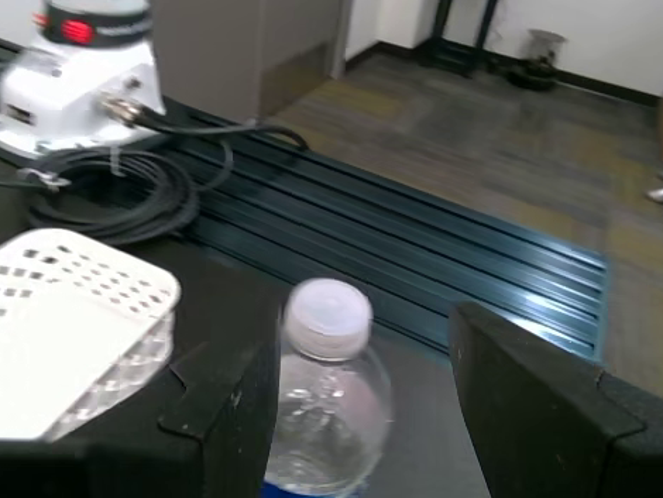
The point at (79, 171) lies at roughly 56.7 cm from the camera.
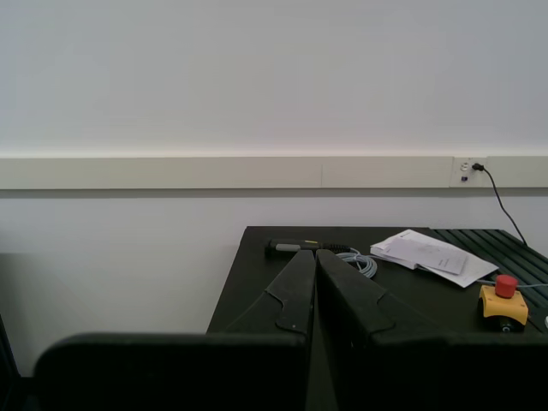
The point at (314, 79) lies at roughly 94.5 cm from the camera.
